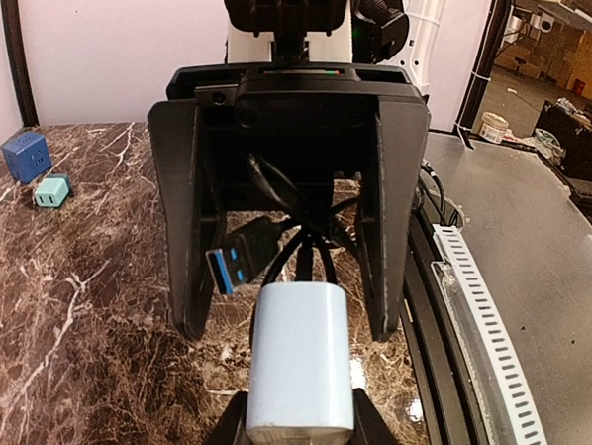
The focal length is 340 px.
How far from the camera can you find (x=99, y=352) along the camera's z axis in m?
0.25

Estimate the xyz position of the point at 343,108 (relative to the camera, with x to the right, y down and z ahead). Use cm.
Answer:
(1.7, -4.1, 11.8)

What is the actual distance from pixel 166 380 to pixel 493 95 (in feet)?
14.28

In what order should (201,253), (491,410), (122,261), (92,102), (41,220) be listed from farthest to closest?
(92,102), (41,220), (122,261), (491,410), (201,253)

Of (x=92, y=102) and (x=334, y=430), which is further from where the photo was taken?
(x=92, y=102)

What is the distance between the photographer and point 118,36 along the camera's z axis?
0.55 meters

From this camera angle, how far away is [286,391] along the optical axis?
73 mm

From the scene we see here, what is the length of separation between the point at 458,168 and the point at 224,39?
50.8 centimetres

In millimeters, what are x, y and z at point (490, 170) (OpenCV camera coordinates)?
(388, -103, 598)

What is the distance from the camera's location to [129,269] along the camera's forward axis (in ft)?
1.08

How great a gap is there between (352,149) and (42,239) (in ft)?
1.31

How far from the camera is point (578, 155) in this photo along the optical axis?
7.850 ft

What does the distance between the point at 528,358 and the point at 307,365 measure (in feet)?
1.11

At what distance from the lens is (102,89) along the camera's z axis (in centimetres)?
61.6

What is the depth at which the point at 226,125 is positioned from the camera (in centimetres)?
12.6

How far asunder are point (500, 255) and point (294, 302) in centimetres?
42.2

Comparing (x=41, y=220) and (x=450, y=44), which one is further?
(x=450, y=44)

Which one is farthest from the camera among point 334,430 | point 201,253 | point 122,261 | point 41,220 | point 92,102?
point 92,102

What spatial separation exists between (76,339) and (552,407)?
471 millimetres

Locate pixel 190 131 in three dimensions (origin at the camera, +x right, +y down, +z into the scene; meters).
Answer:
(-0.036, -0.031, 0.109)

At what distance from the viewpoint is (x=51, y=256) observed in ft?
1.06

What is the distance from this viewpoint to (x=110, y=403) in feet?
0.72

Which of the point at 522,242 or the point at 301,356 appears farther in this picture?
the point at 522,242
